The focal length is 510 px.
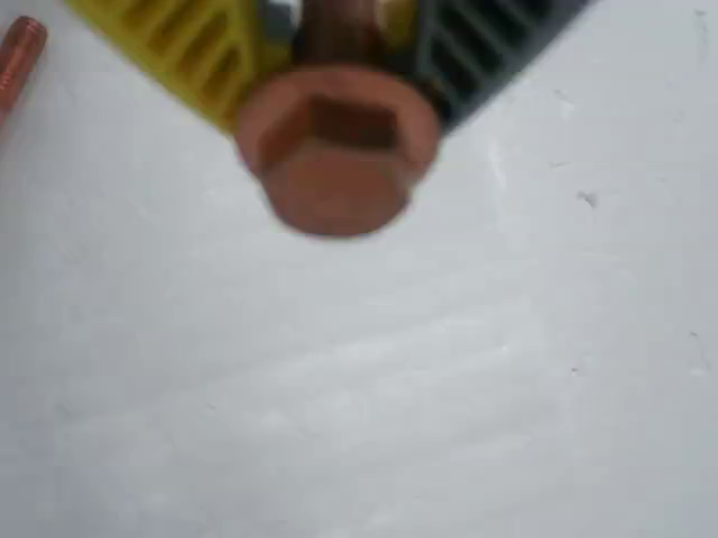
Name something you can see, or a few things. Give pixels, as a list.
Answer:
- bolt (336, 152)

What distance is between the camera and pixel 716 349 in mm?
251
